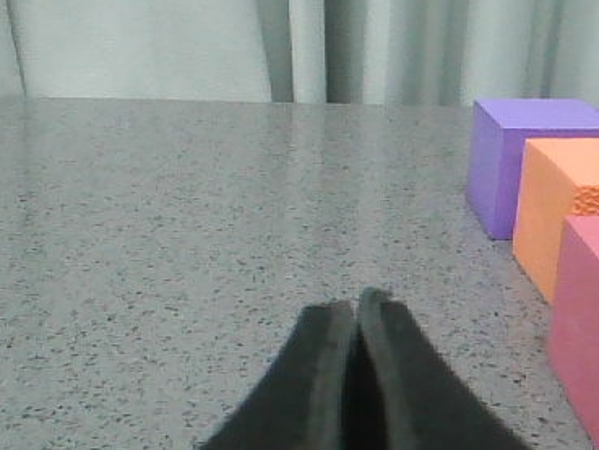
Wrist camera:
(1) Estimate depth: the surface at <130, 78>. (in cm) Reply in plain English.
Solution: The surface at <130, 78> has a depth from the camera of 65.0 cm.
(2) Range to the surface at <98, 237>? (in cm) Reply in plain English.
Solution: Relative to the camera, the surface at <98, 237> sits at a depth of 40.2 cm.
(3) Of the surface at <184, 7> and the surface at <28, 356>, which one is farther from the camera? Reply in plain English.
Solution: As for the surface at <28, 356> and the surface at <184, 7>, the farther away is the surface at <184, 7>.
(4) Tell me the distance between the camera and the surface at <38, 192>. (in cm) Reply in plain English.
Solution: In camera coordinates, the surface at <38, 192> has a depth of 45.7 cm.
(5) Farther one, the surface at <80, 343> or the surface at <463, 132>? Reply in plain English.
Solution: Of the surface at <80, 343> and the surface at <463, 132>, the one with the larger depth is the surface at <463, 132>.
